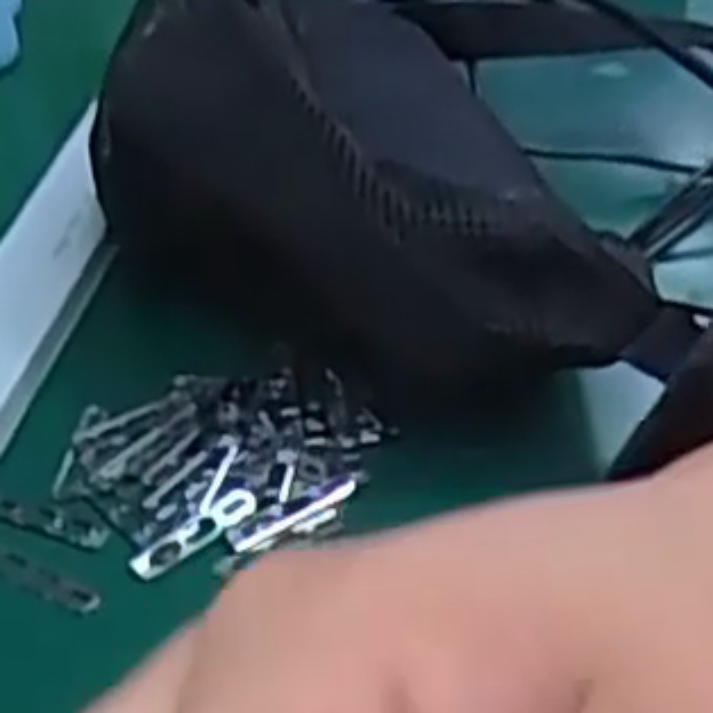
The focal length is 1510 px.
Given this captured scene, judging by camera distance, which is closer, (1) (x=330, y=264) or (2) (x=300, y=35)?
(1) (x=330, y=264)

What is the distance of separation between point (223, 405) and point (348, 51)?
13.3cm

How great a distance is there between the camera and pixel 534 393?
46.0cm

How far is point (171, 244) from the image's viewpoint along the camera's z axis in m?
0.536

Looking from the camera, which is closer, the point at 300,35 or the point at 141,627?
the point at 141,627

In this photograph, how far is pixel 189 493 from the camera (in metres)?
0.472

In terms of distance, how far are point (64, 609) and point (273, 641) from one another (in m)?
0.313

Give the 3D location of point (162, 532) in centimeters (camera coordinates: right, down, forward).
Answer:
(-5.9, 5.4, 45.8)

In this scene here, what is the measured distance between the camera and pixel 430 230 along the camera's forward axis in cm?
44.4

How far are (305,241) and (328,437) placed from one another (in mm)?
63

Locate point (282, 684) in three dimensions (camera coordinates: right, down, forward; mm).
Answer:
(-7, 31, 140)

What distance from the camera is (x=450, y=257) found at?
0.443 meters

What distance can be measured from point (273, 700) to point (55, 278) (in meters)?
0.440

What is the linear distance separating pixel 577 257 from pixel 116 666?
0.179 meters

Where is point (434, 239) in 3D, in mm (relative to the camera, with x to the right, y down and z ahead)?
(23, -33, 444)

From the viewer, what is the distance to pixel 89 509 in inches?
18.45

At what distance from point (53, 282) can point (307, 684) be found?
1.435 ft

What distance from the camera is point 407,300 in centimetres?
45.5

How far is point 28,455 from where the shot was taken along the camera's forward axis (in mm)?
530

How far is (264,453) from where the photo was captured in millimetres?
482
